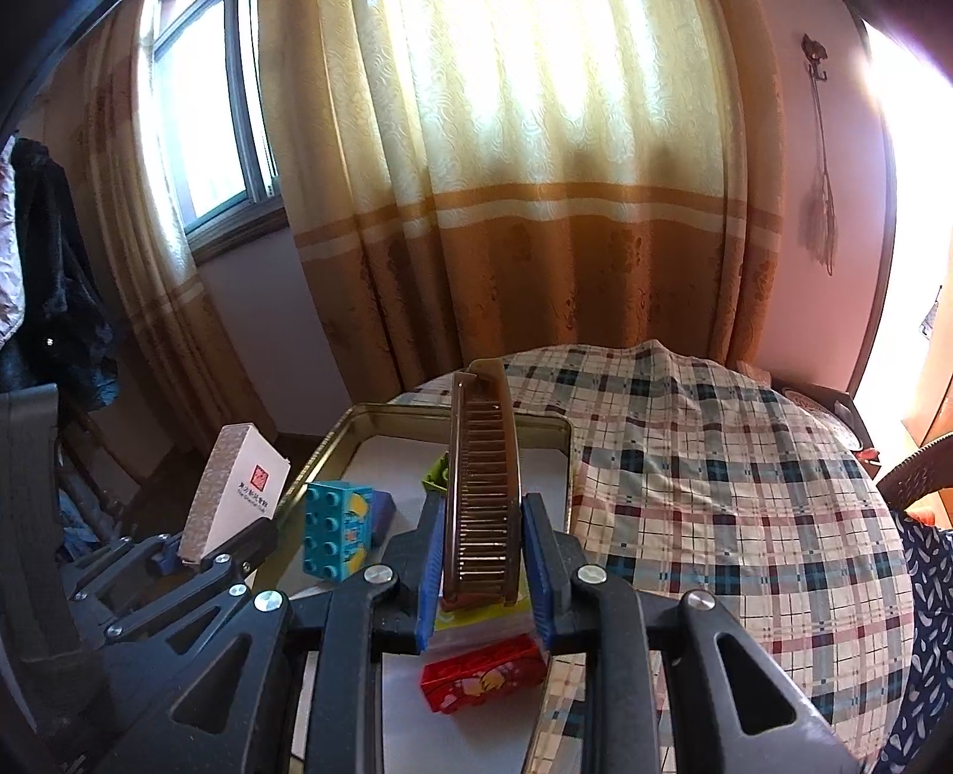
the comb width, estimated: 0.024 meters
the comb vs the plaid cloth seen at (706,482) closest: the comb
